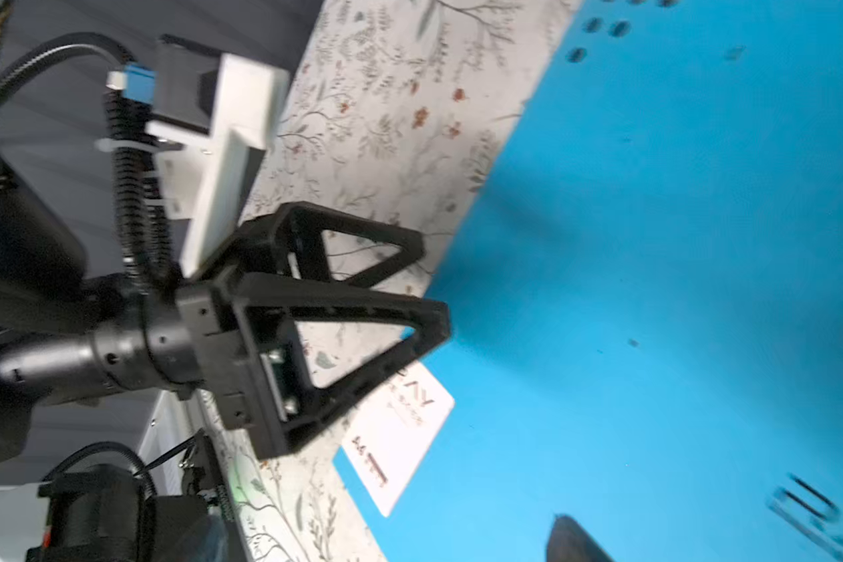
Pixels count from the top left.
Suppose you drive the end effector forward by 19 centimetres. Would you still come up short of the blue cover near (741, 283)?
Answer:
No.
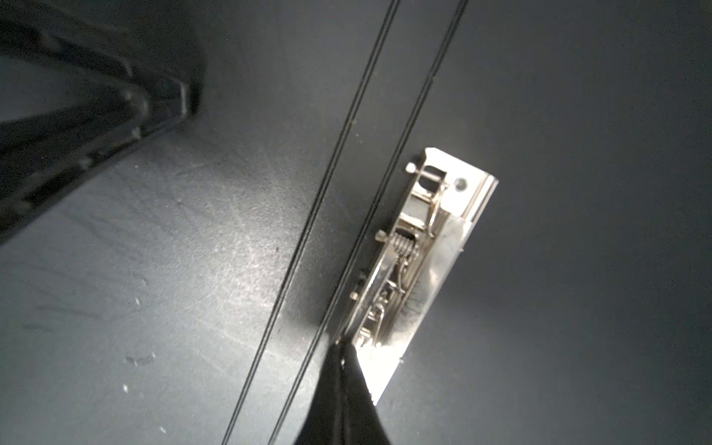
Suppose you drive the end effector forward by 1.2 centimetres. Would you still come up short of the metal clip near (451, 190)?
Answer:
Yes.
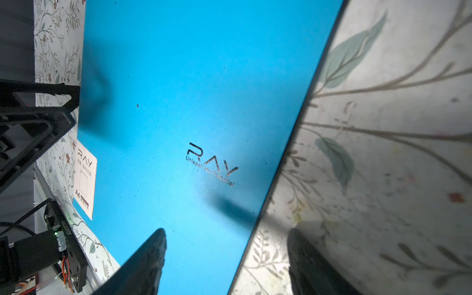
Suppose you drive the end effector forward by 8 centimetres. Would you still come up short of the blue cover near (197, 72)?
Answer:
No.
